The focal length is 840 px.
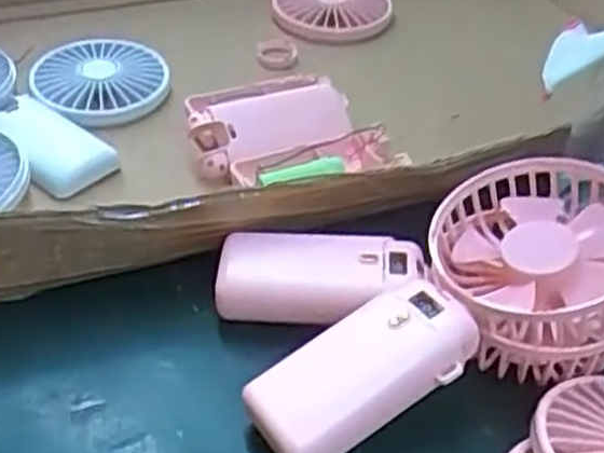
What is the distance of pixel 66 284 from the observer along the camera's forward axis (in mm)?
398

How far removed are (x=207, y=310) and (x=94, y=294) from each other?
0.056 meters

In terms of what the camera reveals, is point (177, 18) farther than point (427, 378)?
Yes

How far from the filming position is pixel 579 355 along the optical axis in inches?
13.94

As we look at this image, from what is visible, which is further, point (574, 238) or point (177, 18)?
point (177, 18)

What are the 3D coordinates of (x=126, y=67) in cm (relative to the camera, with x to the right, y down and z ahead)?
(-11.0, -10.0, 52.4)

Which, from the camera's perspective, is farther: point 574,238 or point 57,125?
point 57,125

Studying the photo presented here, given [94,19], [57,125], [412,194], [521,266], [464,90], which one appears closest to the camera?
[521,266]

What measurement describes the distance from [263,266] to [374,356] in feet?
0.254

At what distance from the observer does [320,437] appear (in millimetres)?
321

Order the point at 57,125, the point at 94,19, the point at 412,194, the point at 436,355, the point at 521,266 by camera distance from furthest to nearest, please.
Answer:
the point at 94,19
the point at 57,125
the point at 412,194
the point at 521,266
the point at 436,355

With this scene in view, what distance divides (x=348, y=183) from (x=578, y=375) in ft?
0.439

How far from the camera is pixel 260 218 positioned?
0.403 meters

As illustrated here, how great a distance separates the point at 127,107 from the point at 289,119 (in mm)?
101

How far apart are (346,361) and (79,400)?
0.378 ft

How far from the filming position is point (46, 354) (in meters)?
0.380

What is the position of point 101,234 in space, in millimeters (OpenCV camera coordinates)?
(-91, 4, 376)

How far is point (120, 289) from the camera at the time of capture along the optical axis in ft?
1.336

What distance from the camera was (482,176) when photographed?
15.57 inches

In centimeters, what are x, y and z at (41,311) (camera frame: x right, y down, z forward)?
(-12.6, 4.1, 39.9)

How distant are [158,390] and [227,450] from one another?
0.132 feet

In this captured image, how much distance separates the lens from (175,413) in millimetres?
352

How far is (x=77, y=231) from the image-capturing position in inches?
14.49
